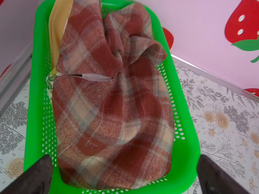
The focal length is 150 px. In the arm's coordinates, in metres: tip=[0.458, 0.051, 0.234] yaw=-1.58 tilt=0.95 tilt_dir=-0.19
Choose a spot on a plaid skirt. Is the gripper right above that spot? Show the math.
Plaid skirt: at (110, 104)
Spot straight below the gripper: (98, 159)
Gap right in the picture ~ 0.006 m
Gap up in the picture ~ 0.069 m
Picture right, in the arm's axes = (cos(yaw), sin(yaw)) = (cos(-1.58), sin(-1.58)) = (-0.009, -1.000)
Picture up, in the arm's axes = (-sin(yaw), cos(yaw)) = (1.000, -0.009)
Move = gap right * picture right + gap up * picture up = 0.006 * (-0.009, -1.000) + 0.069 * (1.000, -0.009) = (0.069, -0.007) m
Goal = tip + move = (0.458, 0.051) + (0.069, -0.007) = (0.527, 0.044) m
Distance to move = sqrt(0.069**2 + (-0.007)**2) = 0.069 m
Lined up (within 0.02 m)? 0.069 >= 0.02, so no
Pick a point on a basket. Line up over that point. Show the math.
Basket: at (35, 122)
Spot straight below the gripper: (98, 159)
Gap right in the picture ~ -0.095 m
Gap up in the picture ~ 0.045 m
Picture right, in the arm's axes = (cos(yaw), sin(yaw)) = (cos(-1.58), sin(-1.58)) = (-0.009, -1.000)
Picture up, in the arm's axes = (-sin(yaw), cos(yaw)) = (1.000, -0.009)
Move = gap right * picture right + gap up * picture up = -0.095 * (-0.009, -1.000) + 0.045 * (1.000, -0.009) = (0.046, 0.095) m
Goal = tip + move = (0.458, 0.051) + (0.046, 0.095) = (0.504, 0.146) m
Distance to move = sqrt(0.046**2 + 0.095**2) = 0.106 m
Lined up before moving (within 0.02 m)? 0.106 >= 0.02, so no
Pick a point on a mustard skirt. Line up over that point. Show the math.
Mustard skirt: at (57, 17)
Spot straight below the gripper: (98, 159)
Gap right in the picture ~ -0.095 m
Gap up in the picture ~ 0.213 m
Picture right, in the arm's axes = (cos(yaw), sin(yaw)) = (cos(-1.58), sin(-1.58)) = (-0.009, -1.000)
Picture up, in the arm's axes = (-sin(yaw), cos(yaw)) = (1.000, -0.009)
Move = gap right * picture right + gap up * picture up = -0.095 * (-0.009, -1.000) + 0.213 * (1.000, -0.009) = (0.214, 0.093) m
Goal = tip + move = (0.458, 0.051) + (0.214, 0.093) = (0.672, 0.144) m
Distance to move = sqrt(0.214**2 + 0.093**2) = 0.233 m
Lined up before moving (within 0.02 m)? 0.233 >= 0.02, so no
